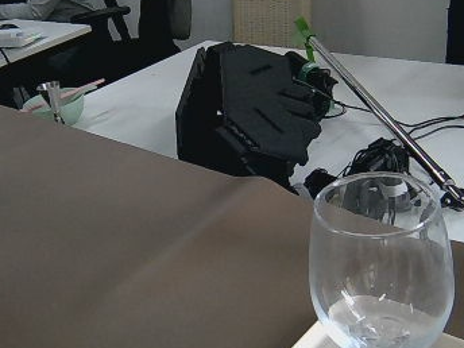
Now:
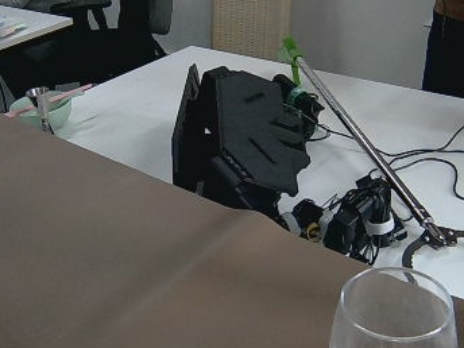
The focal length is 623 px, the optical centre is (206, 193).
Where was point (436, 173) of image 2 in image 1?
[458, 139]
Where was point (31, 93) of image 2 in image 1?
[42, 88]
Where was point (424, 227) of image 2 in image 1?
[444, 190]
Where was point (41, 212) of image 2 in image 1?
[44, 193]
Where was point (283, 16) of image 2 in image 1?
[304, 13]
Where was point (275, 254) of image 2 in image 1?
[281, 216]
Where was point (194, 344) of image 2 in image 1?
[193, 306]
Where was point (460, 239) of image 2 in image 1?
out of view
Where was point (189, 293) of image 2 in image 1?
[189, 258]
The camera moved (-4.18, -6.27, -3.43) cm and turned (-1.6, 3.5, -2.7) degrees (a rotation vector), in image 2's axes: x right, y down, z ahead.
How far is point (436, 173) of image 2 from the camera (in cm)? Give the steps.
Match in image 1: (458, 139)
Lens distortion: small
Corrected for the turn = (458, 139) rotated by (1.6, -3.5, 2.7) degrees = (418, 134)
Disparity in y = 134 − 173 = -39 px
Pixels from centre = 134 − 193 = -59 px
Depth = (focal length × move down − pixels from centre × move ahead) / disparity = (623 × (-6.27) − (-59) × (-3.43)) / (-39) = (-3906.21 − 202.37) / (-39) = -4108.58 / (-39) = 105.3 cm
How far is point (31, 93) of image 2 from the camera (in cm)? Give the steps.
Match in image 1: (42, 88)
Lens distortion: small
Corrected for the turn = (42, 88) rotated by (1.6, -3.5, 2.7) degrees = (5, 59)
Disparity in y = 59 − 93 = -34 px
Pixels from centre = 59 − 193 = -134 px
Depth = (focal length × move down − pixels from centre × move ahead) / disparity = (623 × (-6.27) − (-134) × (-3.43)) / (-34) = (-3906.21 − 459.62) / (-34) = -4365.83 / (-34) = 128.4 cm
